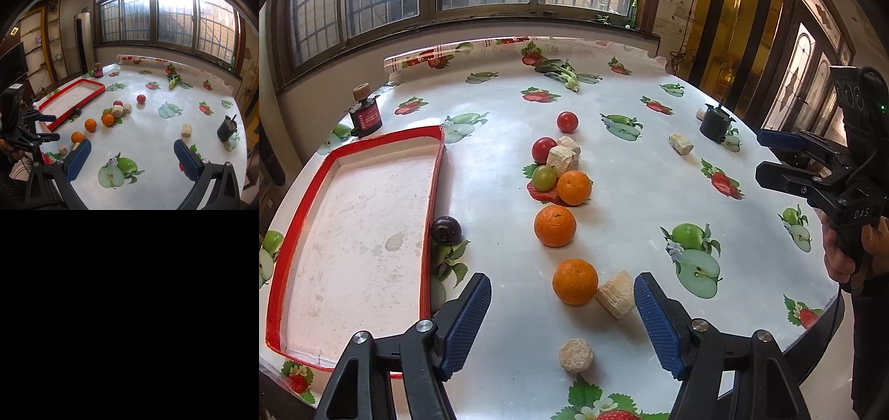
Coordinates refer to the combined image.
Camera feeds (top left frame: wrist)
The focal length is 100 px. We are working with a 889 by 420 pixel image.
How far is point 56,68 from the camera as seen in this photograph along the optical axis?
5.091 feet

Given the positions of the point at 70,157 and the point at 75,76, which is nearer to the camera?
the point at 70,157

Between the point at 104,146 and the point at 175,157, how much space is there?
18.0cm

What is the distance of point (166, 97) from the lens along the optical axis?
15.41 inches

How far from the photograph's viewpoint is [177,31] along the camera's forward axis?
39.15 inches

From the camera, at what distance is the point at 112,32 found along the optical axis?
64.28 inches

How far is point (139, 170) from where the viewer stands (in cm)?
18.9

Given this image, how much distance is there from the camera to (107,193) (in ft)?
0.488

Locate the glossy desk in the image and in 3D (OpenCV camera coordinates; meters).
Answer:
(145,132), at (0.037, 0.058, 0.266)

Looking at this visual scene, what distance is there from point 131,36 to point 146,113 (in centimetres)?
181.6

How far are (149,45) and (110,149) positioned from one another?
4.815 feet

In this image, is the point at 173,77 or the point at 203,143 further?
the point at 173,77

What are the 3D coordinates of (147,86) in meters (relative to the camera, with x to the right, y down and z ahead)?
(0.074, -0.116, 0.454)

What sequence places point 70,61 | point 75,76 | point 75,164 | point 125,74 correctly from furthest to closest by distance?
point 70,61, point 75,76, point 125,74, point 75,164

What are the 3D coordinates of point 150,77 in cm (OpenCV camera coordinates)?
(11.0, -19.9, 54.6)

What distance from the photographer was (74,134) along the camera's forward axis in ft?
0.739

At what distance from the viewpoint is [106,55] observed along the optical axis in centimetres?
181.8

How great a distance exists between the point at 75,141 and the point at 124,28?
6.646ft
